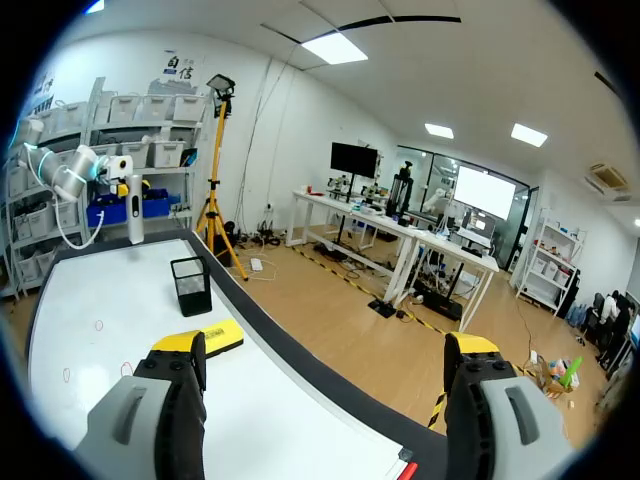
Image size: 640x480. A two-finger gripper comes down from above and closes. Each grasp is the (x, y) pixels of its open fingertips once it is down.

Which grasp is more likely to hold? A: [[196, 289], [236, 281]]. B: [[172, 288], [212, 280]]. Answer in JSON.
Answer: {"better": "B", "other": "finger_hits_object"}

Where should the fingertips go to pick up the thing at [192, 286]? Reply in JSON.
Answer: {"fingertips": [[171, 285], [211, 278]]}

